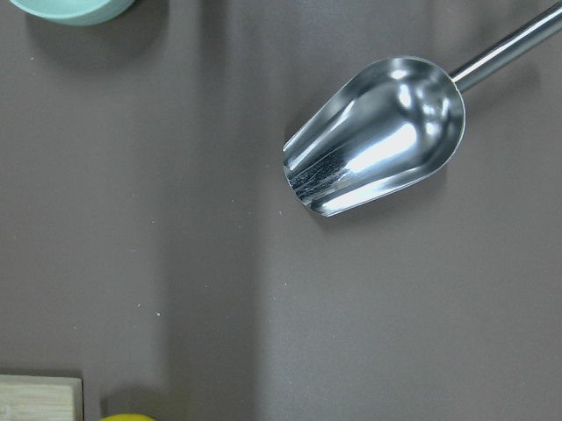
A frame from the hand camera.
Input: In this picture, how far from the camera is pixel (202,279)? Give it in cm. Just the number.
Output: 36.0
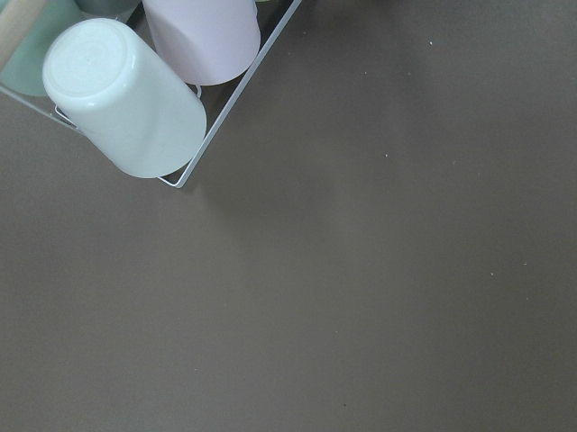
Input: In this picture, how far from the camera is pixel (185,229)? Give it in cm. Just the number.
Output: 37.3
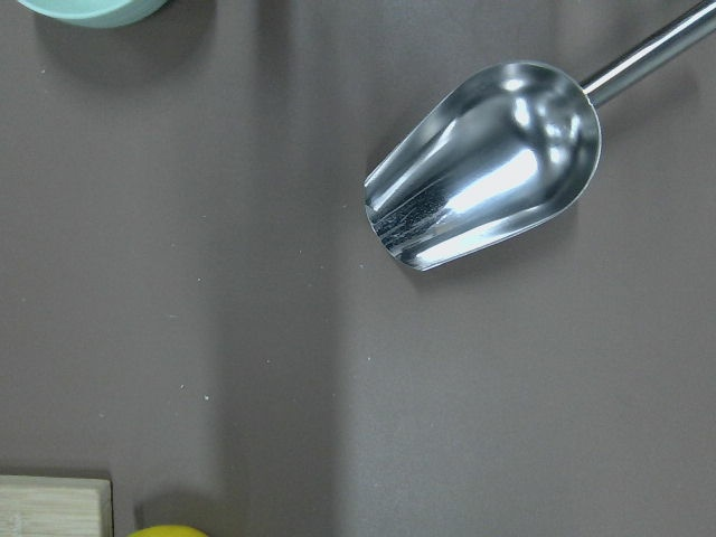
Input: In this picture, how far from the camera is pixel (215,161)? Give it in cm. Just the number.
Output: 35.8
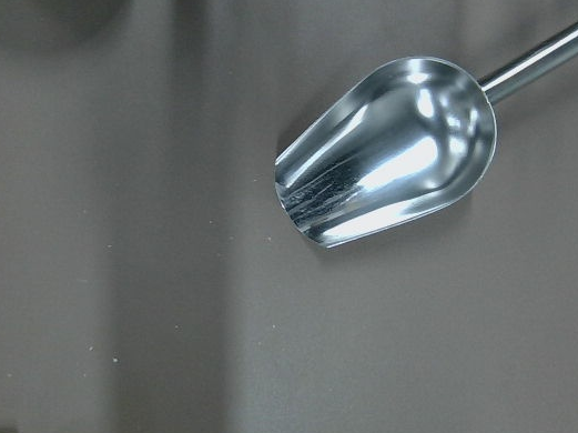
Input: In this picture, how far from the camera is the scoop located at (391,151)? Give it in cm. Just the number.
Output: 33.4
